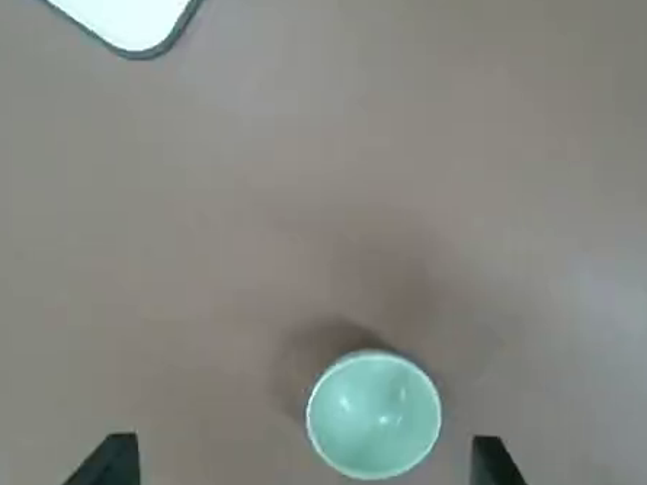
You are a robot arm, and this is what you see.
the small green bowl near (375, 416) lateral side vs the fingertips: Right
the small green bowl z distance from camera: 21.2 inches
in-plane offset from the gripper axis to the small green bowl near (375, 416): 1.5 inches to the right, 5.7 inches down
